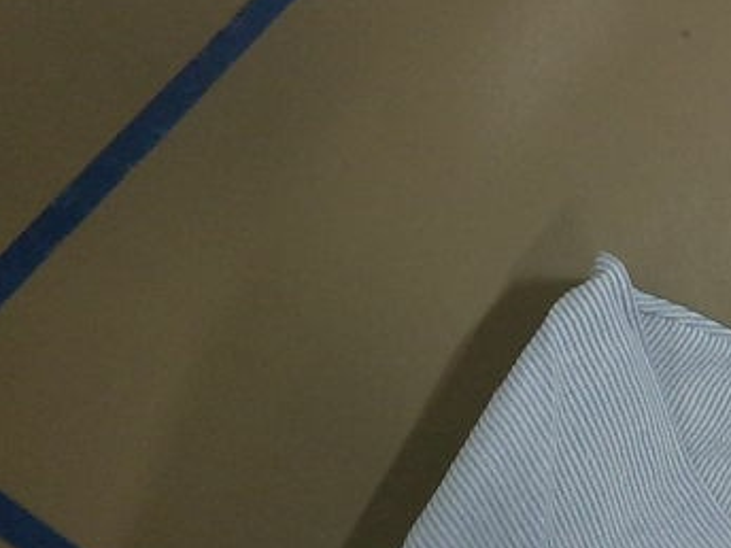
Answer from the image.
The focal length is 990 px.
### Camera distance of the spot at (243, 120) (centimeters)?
33.0

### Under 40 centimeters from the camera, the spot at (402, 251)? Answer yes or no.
yes

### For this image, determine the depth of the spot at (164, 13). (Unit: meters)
0.330

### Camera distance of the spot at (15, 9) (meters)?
0.318

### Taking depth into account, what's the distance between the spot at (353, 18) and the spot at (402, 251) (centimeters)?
8.3

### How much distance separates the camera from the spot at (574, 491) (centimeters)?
33.1

